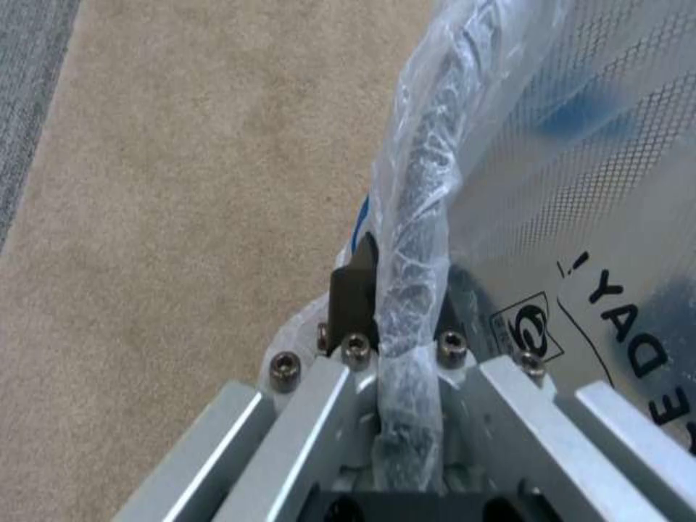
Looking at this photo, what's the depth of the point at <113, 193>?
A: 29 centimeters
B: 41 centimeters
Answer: B: 41 centimeters
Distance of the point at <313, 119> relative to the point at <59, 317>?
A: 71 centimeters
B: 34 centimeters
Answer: B: 34 centimeters
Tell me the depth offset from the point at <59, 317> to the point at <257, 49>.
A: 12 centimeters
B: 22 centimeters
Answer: A: 12 centimeters
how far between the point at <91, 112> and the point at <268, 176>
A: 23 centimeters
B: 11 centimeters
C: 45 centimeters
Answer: A: 23 centimeters
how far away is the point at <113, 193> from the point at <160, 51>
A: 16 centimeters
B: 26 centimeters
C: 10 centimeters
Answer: A: 16 centimeters
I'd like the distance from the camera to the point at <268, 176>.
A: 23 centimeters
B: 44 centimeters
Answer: B: 44 centimeters
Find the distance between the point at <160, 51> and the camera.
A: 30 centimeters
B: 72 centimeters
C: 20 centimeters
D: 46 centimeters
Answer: D: 46 centimeters
